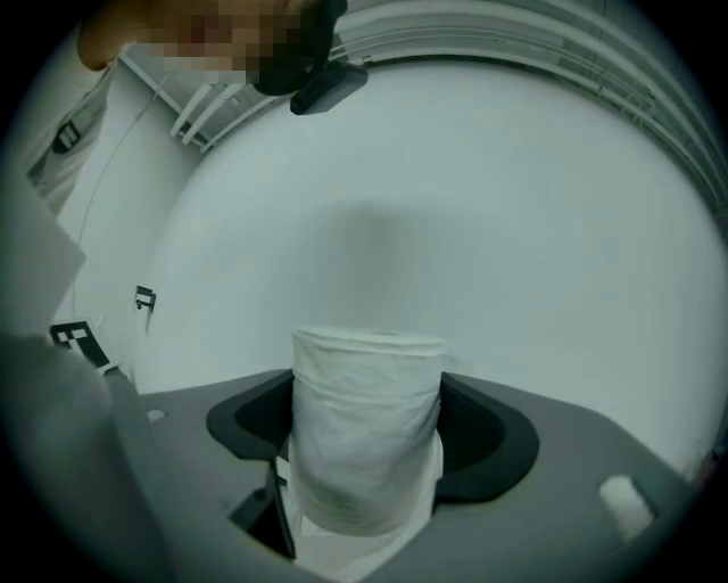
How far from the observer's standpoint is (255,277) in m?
0.282

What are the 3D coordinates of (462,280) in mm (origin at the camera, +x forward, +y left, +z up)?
(185, -112, 8)

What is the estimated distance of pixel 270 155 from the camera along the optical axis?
43.0 centimetres

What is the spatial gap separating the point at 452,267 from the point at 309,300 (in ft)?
0.628

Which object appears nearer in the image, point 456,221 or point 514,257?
point 514,257

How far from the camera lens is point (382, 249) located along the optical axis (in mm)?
224

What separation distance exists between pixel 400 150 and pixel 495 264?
266 mm

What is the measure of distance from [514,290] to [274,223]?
0.403m

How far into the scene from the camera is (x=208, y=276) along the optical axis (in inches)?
13.46

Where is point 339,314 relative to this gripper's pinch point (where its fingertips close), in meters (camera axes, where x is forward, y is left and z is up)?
(0.110, 0.027, 0.019)

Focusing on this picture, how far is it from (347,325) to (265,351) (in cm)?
14.4

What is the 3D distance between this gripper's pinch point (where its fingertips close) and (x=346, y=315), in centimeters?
11.0

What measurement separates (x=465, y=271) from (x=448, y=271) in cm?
2.1

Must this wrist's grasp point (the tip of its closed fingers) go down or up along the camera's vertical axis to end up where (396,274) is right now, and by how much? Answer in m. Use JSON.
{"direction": "up", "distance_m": 0.069}

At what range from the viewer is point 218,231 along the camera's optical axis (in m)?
0.383

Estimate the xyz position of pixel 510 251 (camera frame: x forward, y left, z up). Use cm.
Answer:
(17.6, -17.9, 4.6)

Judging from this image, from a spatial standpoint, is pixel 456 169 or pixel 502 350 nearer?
pixel 502 350

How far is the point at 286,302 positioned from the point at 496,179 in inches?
14.95

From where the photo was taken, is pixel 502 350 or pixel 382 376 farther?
pixel 502 350

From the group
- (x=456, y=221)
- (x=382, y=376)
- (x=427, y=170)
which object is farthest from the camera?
(x=427, y=170)

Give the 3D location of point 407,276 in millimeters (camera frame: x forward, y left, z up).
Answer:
(205, -51, 14)

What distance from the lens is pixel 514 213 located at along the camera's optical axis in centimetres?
18.4

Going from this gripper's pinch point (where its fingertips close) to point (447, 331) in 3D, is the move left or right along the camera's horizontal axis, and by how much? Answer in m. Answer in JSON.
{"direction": "right", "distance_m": 0.096}

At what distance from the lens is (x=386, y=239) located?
8.95 inches

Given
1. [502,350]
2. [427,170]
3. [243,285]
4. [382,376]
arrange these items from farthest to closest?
[243,285] → [427,170] → [502,350] → [382,376]

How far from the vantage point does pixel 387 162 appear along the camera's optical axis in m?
0.271

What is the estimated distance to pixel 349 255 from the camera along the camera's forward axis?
236mm
